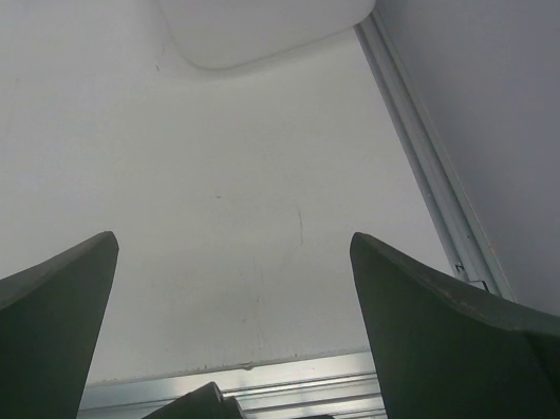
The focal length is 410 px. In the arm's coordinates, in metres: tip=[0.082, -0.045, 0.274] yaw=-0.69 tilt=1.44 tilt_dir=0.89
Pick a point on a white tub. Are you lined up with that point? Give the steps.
White tub: pixel (229, 19)
Spot straight below the gripper: (262, 366)
Gap right in the picture ≈ -0.020 m
Gap up in the picture ≈ 0.379 m
Picture right, in the arm's axes = (cos(yaw), sin(yaw)) = (cos(-0.69), sin(-0.69)) = (0.771, -0.637)
Picture up, in the arm's axes = (-sin(yaw), cos(yaw)) = (0.637, 0.771)
Move = gap right * picture right + gap up * picture up = -0.020 * (0.771, -0.637) + 0.379 * (0.637, 0.771) = (0.226, 0.305) m
Target = tip + move = (0.082, -0.045) + (0.226, 0.305) = (0.308, 0.260) m
Length of the move = sqrt(0.226^2 + 0.305^2) = 0.380 m
Lined up (within 0.02 m)? 0.380 >= 0.02, so no
